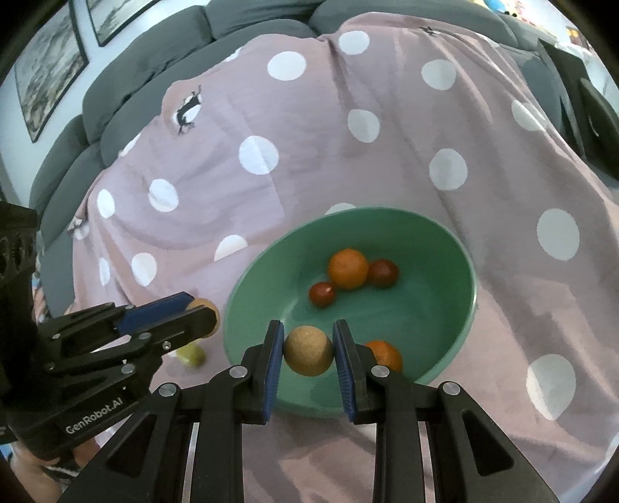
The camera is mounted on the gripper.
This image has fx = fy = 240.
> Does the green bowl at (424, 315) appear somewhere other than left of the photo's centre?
yes
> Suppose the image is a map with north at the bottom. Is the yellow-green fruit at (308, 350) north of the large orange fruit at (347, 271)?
yes
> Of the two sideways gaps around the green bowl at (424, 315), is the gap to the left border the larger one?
yes
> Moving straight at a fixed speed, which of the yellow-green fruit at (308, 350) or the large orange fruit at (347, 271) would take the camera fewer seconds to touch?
the yellow-green fruit
